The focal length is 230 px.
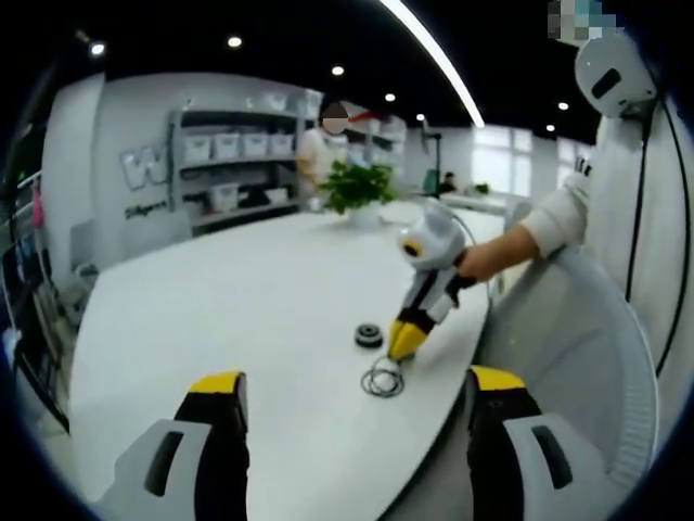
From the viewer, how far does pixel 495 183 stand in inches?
157.09

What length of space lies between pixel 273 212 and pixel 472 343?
9.861 ft

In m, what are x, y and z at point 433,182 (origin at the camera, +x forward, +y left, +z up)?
(2.030, -0.784, 0.811)

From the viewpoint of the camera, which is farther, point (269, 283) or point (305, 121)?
point (305, 121)

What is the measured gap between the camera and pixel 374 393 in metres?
0.246

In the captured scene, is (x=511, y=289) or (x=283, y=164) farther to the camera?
(x=283, y=164)

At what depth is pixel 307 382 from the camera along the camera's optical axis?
0.261 metres

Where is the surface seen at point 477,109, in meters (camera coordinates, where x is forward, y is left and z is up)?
(3.167, -2.410, 3.025)

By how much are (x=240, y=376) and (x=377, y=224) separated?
3.314ft

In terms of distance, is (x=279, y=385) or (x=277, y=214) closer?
(x=279, y=385)

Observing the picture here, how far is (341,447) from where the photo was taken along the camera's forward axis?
17.9cm

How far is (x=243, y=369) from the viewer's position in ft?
0.891

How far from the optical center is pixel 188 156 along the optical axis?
1.537m

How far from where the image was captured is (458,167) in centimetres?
438.9

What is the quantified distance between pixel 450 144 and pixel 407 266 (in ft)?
16.640

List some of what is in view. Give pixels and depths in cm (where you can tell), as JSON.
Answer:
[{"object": "potted plant", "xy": [358, 187], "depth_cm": 91.3}, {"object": "person", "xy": [325, 152]}, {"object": "wheel", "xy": [370, 335], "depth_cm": 32.6}, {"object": "rings", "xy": [382, 380]}]

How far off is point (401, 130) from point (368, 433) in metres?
5.091

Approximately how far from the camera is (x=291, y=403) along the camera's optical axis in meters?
0.229
